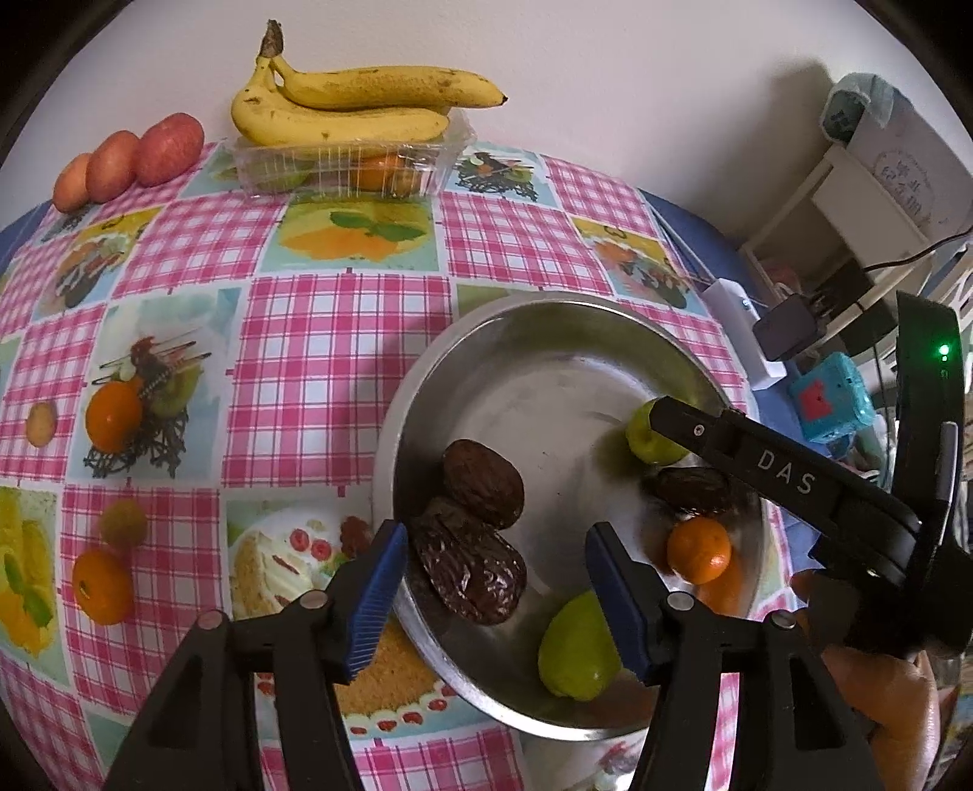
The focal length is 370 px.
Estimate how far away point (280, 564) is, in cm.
13.6
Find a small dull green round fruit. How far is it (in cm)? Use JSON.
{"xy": [579, 663], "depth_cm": 12.6}
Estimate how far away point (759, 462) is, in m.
0.096
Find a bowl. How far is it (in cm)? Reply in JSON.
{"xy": [545, 377], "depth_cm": 21.1}
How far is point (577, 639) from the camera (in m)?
0.133
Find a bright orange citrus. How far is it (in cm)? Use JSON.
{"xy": [697, 547], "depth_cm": 17.2}
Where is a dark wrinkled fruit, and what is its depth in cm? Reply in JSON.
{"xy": [484, 482], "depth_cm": 15.1}
